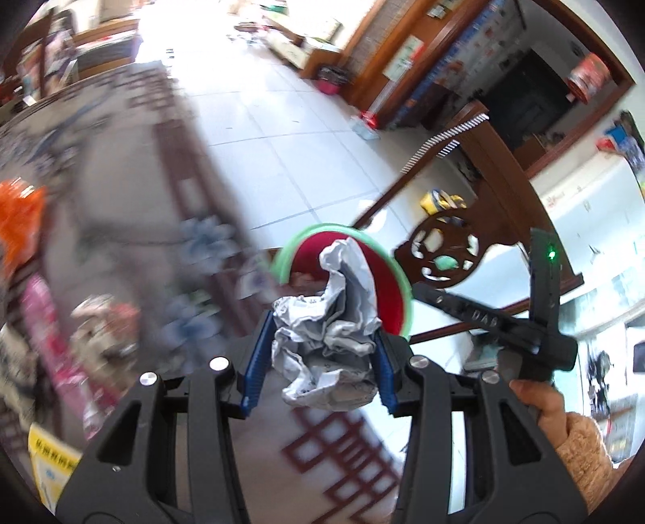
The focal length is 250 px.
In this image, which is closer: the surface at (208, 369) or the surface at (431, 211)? the surface at (208, 369)
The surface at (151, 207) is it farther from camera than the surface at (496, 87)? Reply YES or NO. NO
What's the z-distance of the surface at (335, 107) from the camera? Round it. 6 feet
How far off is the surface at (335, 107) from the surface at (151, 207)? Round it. 7 feet
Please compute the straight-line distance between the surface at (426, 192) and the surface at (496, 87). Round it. 8 feet
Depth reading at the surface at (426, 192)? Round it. 6 feet
